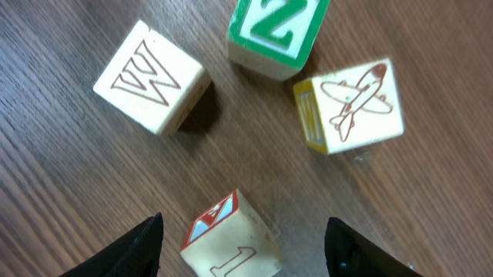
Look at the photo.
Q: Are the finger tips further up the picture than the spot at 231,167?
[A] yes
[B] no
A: [B] no
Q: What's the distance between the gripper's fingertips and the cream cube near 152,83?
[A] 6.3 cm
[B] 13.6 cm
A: [A] 6.3 cm
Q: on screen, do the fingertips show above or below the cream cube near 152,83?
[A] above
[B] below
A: [B] below
